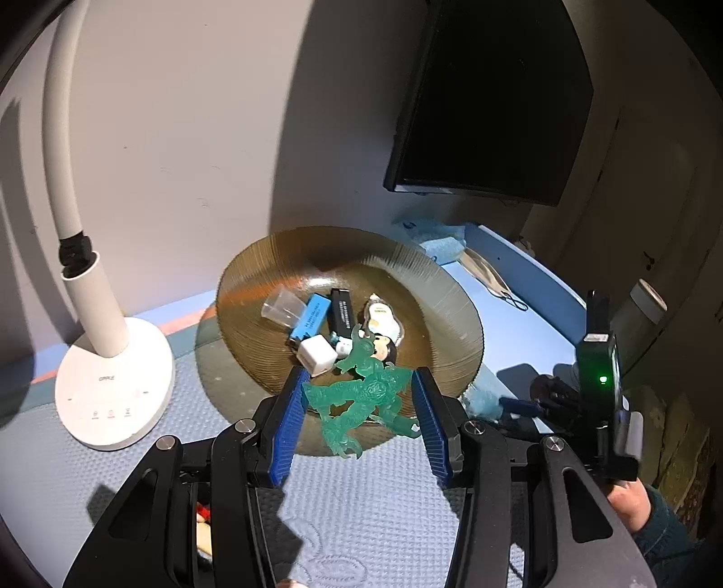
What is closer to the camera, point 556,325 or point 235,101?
point 235,101

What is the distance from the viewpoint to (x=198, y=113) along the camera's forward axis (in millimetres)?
189

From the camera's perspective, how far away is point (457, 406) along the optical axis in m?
0.088

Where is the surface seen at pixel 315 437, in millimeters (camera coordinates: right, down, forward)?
(-38, 118, 220)

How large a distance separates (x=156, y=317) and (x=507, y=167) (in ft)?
1.935

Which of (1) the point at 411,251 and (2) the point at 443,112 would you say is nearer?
(2) the point at 443,112

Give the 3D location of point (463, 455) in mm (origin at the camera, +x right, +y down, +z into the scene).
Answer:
(30, 44, 66)

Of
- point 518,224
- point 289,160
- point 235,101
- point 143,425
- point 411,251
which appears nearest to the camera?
point 143,425

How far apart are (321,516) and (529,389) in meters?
0.309

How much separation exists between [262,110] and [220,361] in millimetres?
265

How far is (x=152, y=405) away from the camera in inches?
7.07

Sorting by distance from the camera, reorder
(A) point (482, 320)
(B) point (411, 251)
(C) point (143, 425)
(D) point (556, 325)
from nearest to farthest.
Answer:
1. (C) point (143, 425)
2. (B) point (411, 251)
3. (A) point (482, 320)
4. (D) point (556, 325)

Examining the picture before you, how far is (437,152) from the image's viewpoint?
0.283 m

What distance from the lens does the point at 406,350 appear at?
12.50 inches

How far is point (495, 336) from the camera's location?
0.390m

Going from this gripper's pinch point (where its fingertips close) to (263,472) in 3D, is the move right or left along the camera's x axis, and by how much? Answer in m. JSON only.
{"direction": "left", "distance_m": 0.025}

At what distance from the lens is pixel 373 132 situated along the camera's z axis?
33.5 centimetres

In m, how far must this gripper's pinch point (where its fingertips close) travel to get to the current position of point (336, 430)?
0.033

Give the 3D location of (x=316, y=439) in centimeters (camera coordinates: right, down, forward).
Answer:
(-3.7, 12.0, 21.9)

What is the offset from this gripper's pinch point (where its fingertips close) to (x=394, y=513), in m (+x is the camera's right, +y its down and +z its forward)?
(0.029, 0.138, 0.047)

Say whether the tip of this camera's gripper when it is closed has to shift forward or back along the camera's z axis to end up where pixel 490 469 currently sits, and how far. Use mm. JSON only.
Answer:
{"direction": "back", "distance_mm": 75}

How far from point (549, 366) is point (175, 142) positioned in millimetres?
577

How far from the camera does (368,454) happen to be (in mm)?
217

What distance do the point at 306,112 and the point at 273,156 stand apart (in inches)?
2.56

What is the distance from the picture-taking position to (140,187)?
0.641 ft

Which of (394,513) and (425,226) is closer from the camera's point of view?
(394,513)

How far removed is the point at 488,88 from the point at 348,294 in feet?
1.092
